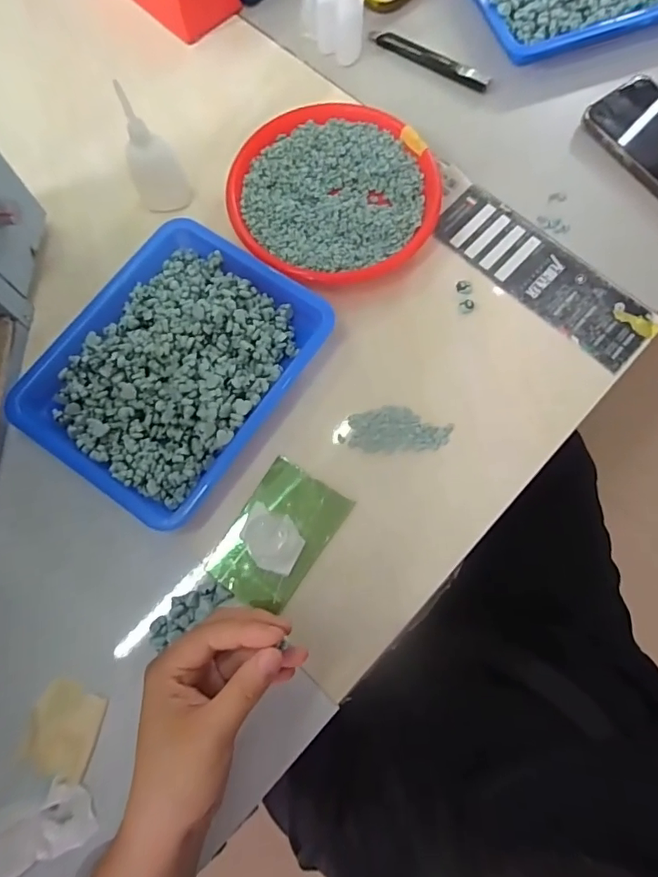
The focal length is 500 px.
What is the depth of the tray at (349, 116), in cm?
44.5
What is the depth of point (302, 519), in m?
0.37
